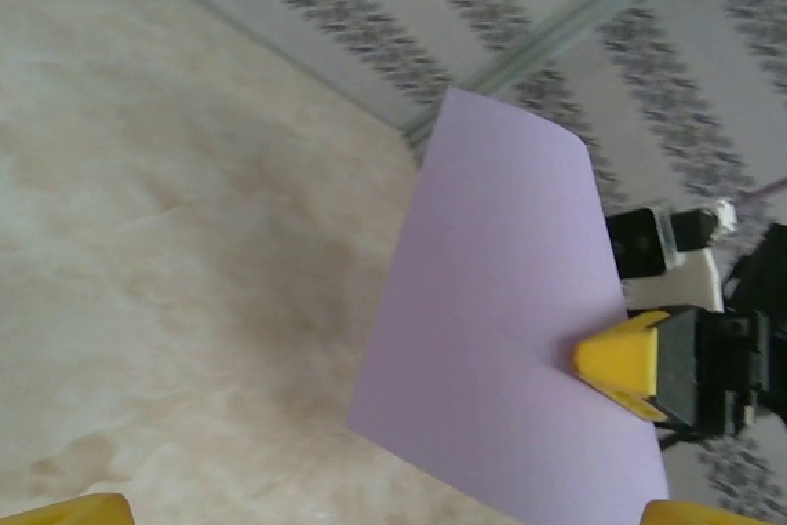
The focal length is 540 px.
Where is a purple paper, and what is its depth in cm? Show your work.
Location: (502, 277)
Opposite edges: (490, 505), (593, 176)
Size in the image = sqrt((593 - 490)**2 + (505 - 176)**2) = 345 px
Physical size ~ 17.2 cm
Depth = focal length * physical size / size in the image = 540 * 17.2 / 345 = 26.9 cm
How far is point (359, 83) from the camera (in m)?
0.782
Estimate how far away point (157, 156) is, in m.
0.388
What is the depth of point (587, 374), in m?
0.257
